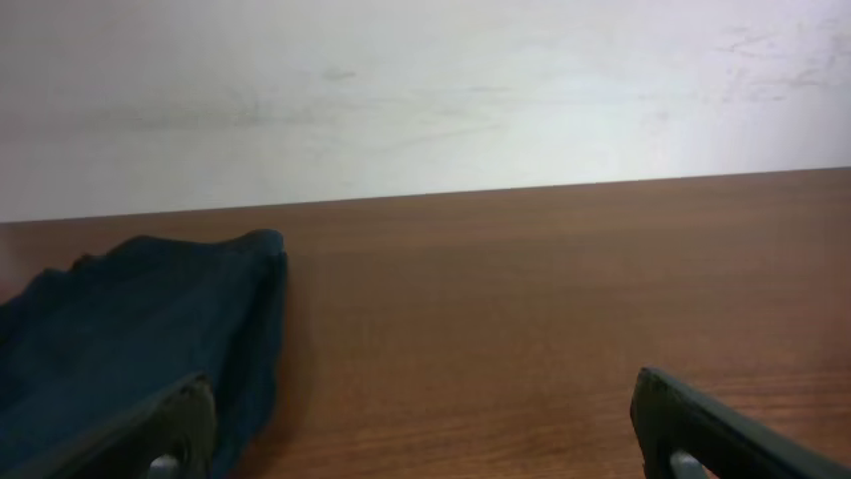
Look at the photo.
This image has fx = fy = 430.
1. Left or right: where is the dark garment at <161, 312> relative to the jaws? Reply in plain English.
The dark garment at <161, 312>? left.
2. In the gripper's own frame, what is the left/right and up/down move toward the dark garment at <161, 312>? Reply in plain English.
The gripper should go 20.7 centimetres to the left and 12.5 centimetres down.
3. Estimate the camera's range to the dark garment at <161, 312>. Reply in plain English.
Estimated at 33.4 centimetres.
